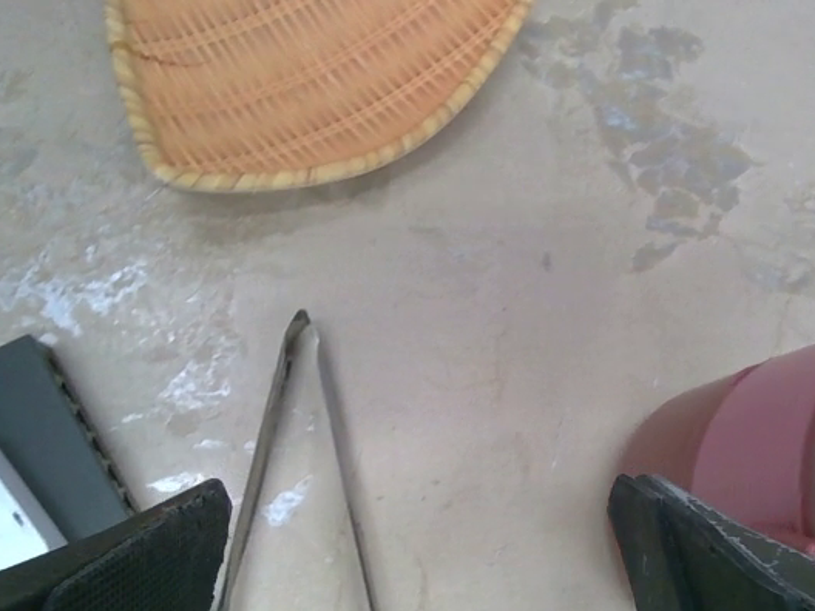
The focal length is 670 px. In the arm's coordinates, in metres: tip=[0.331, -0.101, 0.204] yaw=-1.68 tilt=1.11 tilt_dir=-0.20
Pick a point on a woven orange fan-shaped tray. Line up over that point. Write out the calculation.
Woven orange fan-shaped tray: at (284, 91)
Spot straight below the gripper: (378, 519)
Offset right in the picture ≈ -0.062 m
Offset up in the picture ≈ 0.224 m
Picture right, in the arm's axes = (cos(yaw), sin(yaw)) = (cos(-1.68), sin(-1.68)) = (-0.109, -0.994)
Picture up, in the arm's axes = (-sin(yaw), cos(yaw)) = (0.994, -0.109)
Move = offset right × picture right + offset up × picture up = -0.062 × (-0.109, -0.994) + 0.224 × (0.994, -0.109) = (0.229, 0.037) m
Target = tip + move = (0.331, -0.101) + (0.229, 0.037) = (0.560, -0.064) m
Length of the move = √(0.229² + 0.037²) = 0.232 m
Lined up before moving (within 0.02 m)? 0.232 ≥ 0.02, so no
